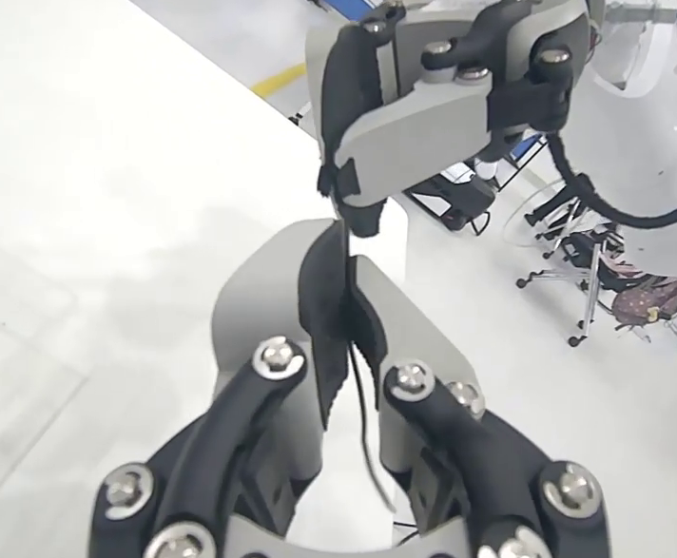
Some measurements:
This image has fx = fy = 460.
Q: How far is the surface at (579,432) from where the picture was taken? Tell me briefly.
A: Relative to the camera, the surface at (579,432) sits at a depth of 227.2 centimetres.
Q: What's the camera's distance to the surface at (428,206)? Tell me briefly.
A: The surface at (428,206) lies at roughly 311.3 centimetres from the camera.
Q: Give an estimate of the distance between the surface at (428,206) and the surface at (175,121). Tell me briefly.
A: distance from the surface at (428,206) to the surface at (175,121) is roughly 279.0 centimetres
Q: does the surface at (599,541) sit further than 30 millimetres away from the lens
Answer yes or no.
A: Yes
